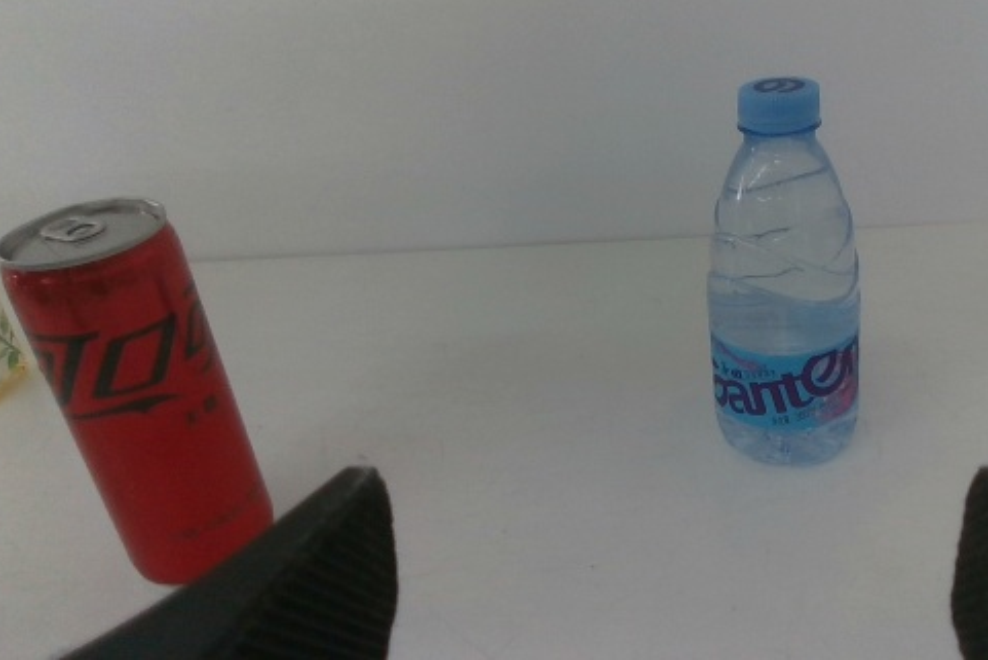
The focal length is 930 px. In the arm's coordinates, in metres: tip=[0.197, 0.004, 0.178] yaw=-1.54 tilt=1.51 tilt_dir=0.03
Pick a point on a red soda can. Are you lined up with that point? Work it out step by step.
Red soda can: pixel (128, 414)
Where the gripper would land if lowered vertically: below the picture
Offset right in the picture ≈ -0.190 m
Offset up in the picture ≈ 0.188 m
Picture right, in the arm's axes = (cos(yaw), sin(yaw)) = (cos(-1.54), sin(-1.54)) = (0.031, -1.000)
Picture up, in the arm's axes = (-sin(yaw), cos(yaw)) = (1.000, 0.031)
Move = offset right × picture right + offset up × picture up = -0.190 × (0.031, -1.000) + 0.188 × (1.000, 0.031) = (0.182, 0.196) m
Target = tip + move = (0.197, 0.004) + (0.182, 0.196) = (0.379, 0.200) m
Length of the move = √(0.182² + 0.196²) = 0.267 m
Lined up (within 0.02 m)? 0.267 ≥ 0.02, so no
